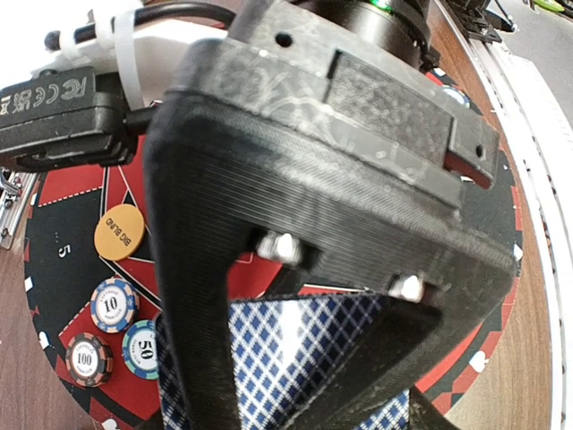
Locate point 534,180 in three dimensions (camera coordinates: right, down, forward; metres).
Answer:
(0.234, -0.043, 0.228)

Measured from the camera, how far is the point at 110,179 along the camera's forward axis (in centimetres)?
23.9

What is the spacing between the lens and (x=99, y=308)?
0.18 m

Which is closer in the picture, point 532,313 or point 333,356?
point 333,356

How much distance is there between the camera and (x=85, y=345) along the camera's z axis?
169 mm

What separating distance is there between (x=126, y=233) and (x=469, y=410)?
0.28 meters

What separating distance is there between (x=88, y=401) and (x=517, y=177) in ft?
1.35

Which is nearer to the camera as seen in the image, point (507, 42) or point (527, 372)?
point (527, 372)

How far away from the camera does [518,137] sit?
252 mm

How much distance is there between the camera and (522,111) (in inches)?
10.60

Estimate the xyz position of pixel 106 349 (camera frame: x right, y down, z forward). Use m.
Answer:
(-0.133, 0.089, 0.173)

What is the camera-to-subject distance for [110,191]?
0.23 metres

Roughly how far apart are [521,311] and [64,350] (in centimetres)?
35.9

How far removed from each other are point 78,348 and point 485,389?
293 millimetres

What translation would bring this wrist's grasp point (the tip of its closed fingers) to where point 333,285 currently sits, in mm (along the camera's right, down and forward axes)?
(24, -13, 101)

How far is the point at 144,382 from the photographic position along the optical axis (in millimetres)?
170

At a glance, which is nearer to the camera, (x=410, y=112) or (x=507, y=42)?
(x=410, y=112)

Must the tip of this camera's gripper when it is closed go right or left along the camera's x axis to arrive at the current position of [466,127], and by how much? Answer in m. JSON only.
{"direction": "right", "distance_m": 0.033}

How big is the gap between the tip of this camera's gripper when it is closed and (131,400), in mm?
152

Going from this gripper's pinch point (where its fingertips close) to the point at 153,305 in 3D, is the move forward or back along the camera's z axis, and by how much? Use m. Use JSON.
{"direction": "forward", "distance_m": 0.100}

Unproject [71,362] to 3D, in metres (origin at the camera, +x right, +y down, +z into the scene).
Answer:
(-0.165, 0.102, 0.164)

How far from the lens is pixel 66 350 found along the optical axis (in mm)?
167

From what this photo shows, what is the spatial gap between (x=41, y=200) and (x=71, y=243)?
0.08m

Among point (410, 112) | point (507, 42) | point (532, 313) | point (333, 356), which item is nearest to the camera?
point (410, 112)

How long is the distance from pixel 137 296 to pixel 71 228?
0.10 meters

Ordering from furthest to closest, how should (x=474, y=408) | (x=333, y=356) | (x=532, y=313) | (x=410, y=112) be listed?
1. (x=532, y=313)
2. (x=474, y=408)
3. (x=333, y=356)
4. (x=410, y=112)

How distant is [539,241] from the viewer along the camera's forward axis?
204mm
